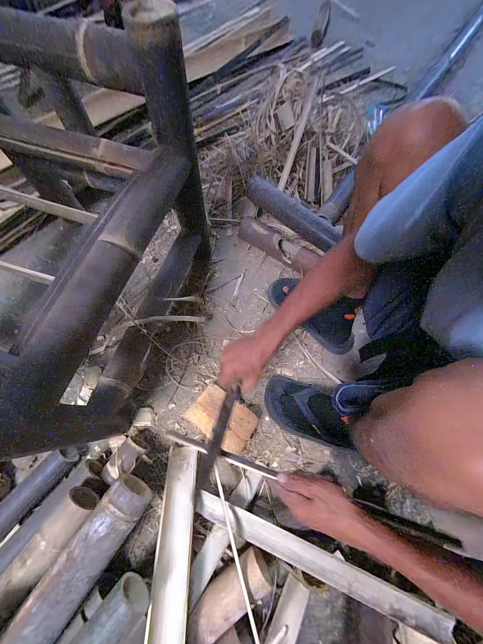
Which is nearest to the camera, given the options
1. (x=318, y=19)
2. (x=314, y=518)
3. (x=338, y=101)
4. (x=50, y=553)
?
(x=314, y=518)

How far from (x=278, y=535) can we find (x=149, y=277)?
29.58 inches

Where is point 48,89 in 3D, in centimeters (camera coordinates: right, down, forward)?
(-38.6, -45.9, 47.0)

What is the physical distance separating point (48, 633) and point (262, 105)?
1282mm

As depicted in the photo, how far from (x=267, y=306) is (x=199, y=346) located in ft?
0.803

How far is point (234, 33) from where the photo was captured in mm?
1020

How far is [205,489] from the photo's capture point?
50.5 cm

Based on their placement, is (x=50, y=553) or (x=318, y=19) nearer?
(x=50, y=553)

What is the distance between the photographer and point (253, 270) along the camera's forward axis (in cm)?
76.7

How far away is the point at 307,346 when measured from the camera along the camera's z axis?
674mm

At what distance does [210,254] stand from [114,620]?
2.765 ft

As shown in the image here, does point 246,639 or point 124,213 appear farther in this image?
point 124,213

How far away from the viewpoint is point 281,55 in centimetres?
105.0

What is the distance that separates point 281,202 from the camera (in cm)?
77.0

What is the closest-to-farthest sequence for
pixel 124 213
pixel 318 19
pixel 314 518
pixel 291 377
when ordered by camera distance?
pixel 314 518
pixel 291 377
pixel 124 213
pixel 318 19

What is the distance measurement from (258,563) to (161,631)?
20.2 cm

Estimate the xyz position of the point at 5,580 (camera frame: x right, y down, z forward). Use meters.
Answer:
(-0.419, 0.460, 0.363)

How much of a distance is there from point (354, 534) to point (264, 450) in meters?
0.299

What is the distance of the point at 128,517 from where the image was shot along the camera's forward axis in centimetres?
39.9

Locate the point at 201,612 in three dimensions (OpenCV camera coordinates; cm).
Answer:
(-7.6, 54.6, 39.4)

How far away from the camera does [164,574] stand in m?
0.428

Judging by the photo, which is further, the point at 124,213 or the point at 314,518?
the point at 124,213

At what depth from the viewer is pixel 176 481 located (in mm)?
528
